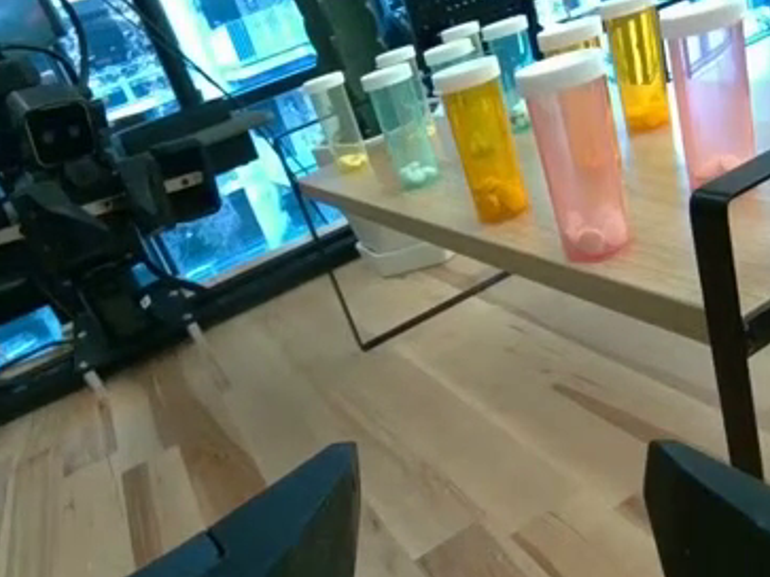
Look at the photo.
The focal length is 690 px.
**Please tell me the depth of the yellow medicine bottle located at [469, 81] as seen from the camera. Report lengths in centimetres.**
25.7 centimetres

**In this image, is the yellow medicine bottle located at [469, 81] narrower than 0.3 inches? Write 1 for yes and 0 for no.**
0

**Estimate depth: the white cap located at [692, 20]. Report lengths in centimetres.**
21.1 centimetres

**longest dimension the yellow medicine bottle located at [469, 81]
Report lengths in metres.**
0.061 metres

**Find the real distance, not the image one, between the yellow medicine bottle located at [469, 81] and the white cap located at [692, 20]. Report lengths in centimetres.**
8.2 centimetres

